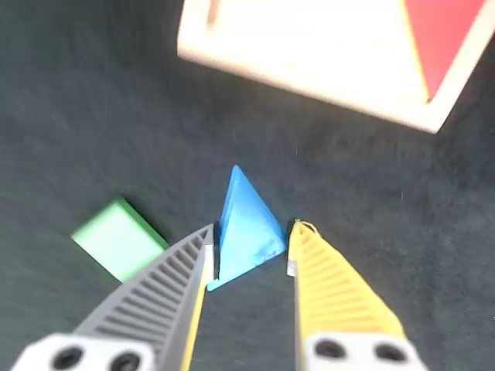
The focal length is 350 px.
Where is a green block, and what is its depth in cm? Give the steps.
Position in the image: (117, 237)
Opposite edges: (98, 262), (142, 218)
Size in pixels = sqrt((142 - 98)^2 + (262 - 218)^2) = 62 px
True size ≈ 3.6 cm
Distance from the camera = focal length * true size / size in pixels = 350 * 3.6 / 62 = 20.3 cm
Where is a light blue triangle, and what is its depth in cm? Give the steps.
Position in the image: (251, 235)
Opposite edges: (221, 227), (284, 239)
Size in pixels = sqrt((284 - 221)^2 + (239 - 227)^2) = 64 px
True size ≈ 2.3 cm
Distance from the camera = focal length * true size / size in pixels = 350 * 2.3 / 64 = 12.6 cm
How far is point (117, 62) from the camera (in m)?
0.165
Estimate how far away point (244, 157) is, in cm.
18.1
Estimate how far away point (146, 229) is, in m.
0.196
